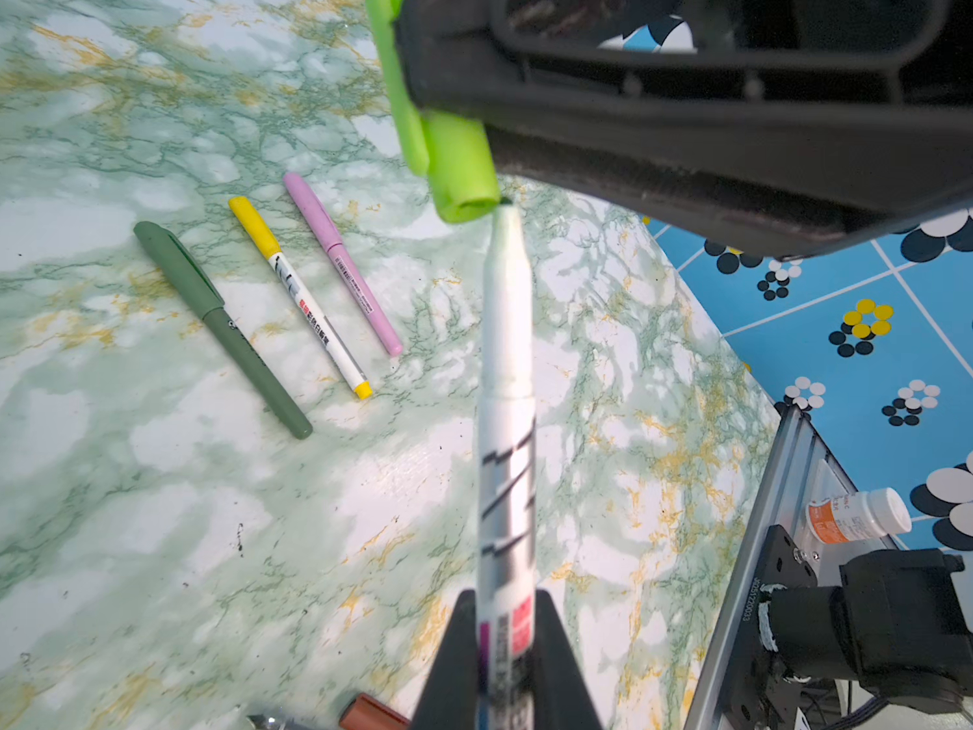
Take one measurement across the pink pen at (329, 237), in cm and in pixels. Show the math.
Real size: about 13.9 cm
Edges: (289, 172), (400, 353)
Apparent size = sqrt((400 - 289)^2 + (353 - 172)^2) = 212 px
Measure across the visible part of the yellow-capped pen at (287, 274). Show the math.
Real size: about 14.1 cm
Edges: (236, 197), (368, 396)
Apparent size = sqrt((368 - 236)^2 + (396 - 197)^2) = 239 px
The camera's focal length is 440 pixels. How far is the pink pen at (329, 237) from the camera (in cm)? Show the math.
Depth = focal length * real size / apparent size = 440 * 13.9 / 212 = 28.8 cm
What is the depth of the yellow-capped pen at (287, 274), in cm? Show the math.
Depth = focal length * real size / apparent size = 440 * 14.1 / 239 = 26.0 cm
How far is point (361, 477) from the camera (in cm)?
25.3
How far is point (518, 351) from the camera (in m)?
0.070
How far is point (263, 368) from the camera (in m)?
0.238
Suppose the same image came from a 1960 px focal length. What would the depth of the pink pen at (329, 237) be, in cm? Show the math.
Depth = focal length * real size / apparent size = 1960 * 13.9 / 212 = 128.5 cm
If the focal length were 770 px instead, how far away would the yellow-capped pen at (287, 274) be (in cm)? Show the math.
Depth = focal length * real size / apparent size = 770 * 14.1 / 239 = 45.4 cm
